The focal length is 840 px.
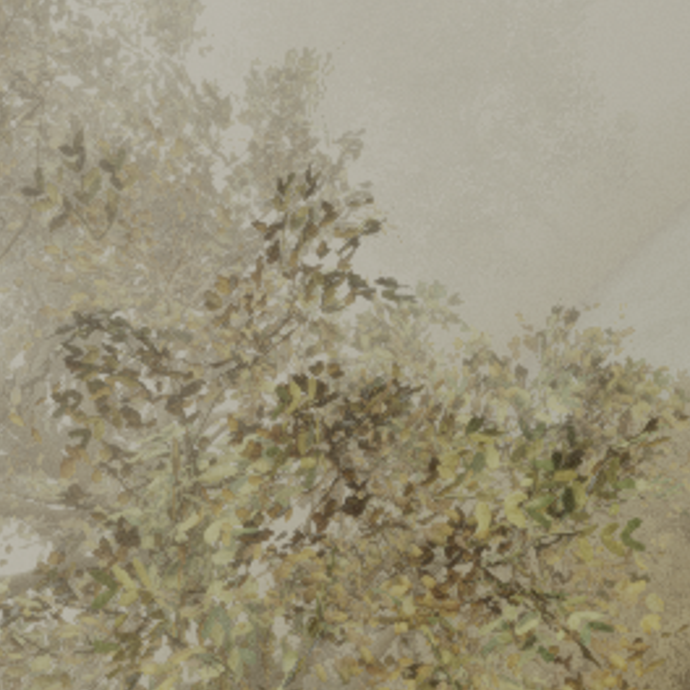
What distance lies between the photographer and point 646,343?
20815mm

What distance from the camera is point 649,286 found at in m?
24.5

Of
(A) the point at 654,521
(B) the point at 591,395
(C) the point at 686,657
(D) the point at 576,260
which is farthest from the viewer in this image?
(D) the point at 576,260

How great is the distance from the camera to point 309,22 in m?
33.2

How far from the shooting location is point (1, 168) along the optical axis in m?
6.87

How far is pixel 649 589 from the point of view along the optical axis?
11.6m

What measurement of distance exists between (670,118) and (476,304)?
53.0 feet

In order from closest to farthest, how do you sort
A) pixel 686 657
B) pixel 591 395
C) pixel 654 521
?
pixel 591 395
pixel 686 657
pixel 654 521

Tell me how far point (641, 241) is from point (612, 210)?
540cm

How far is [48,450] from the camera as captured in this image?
8.35 m

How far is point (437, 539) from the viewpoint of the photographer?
15.7 feet

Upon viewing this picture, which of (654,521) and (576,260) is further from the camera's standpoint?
(576,260)

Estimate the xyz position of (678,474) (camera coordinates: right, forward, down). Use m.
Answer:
(5.17, 13.40, 1.97)

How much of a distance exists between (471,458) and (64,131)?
21.3 ft

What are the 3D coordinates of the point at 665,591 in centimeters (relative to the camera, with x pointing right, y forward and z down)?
(410, 1114, 314)

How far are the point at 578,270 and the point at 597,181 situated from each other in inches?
193

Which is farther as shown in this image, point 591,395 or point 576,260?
point 576,260

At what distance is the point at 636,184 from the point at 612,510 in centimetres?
3419

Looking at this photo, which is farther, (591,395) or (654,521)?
(654,521)
